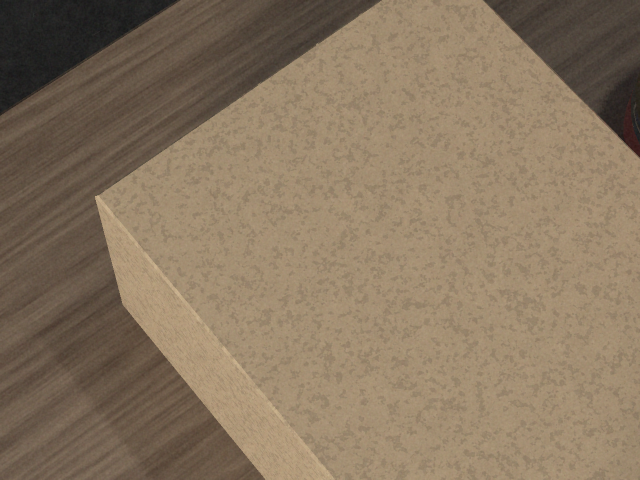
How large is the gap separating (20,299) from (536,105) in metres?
0.188

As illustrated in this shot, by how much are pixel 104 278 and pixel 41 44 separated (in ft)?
1.024

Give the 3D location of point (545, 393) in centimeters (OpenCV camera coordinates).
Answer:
(6.3, 4.3, 46.8)

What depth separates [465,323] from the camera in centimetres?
47.7

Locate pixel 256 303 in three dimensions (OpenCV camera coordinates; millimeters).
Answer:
(-18, 18, 479)

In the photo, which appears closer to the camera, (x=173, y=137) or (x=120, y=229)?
(x=120, y=229)

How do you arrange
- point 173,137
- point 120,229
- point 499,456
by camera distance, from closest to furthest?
point 499,456
point 120,229
point 173,137

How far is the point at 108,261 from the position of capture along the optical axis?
0.576 metres

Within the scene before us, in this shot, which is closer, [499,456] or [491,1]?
[499,456]

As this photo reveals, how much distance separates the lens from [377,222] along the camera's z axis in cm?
49.0

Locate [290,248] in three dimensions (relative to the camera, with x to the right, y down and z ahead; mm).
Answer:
(-9, 2, 486)

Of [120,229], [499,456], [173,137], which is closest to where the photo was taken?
[499,456]

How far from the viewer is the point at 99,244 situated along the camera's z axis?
1.899 ft

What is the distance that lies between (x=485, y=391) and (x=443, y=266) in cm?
3.9

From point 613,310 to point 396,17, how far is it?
0.375 ft

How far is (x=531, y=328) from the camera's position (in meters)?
0.476

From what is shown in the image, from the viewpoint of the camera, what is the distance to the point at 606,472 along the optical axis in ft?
1.505

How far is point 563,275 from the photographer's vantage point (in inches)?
19.02

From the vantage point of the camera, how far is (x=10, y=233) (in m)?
0.580

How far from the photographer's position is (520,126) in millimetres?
503

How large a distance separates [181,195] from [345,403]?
8.0 centimetres

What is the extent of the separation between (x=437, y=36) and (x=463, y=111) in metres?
0.027
